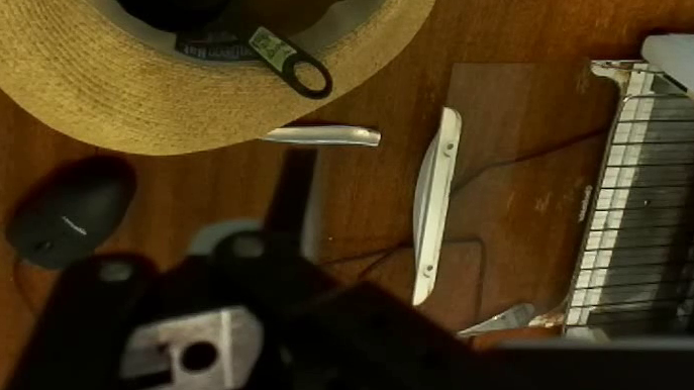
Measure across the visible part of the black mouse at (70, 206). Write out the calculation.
True size ≈ 6.7 cm
Endpoints: (44, 180), (104, 240)
Size in the image = √((104 − 44)² + (240 − 180)²) = 85 px
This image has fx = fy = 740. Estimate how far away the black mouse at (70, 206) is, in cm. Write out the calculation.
Distance from the camera = focal length × true size / size in the image = 740 × 6.7 / 85 = 58.3 cm
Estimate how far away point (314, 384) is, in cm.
9.5
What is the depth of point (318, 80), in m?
0.462
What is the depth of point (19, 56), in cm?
39.2
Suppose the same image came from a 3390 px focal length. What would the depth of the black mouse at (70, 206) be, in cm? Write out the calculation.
Distance from the camera = focal length × true size / size in the image = 3390 × 6.7 / 85 = 267.2 cm
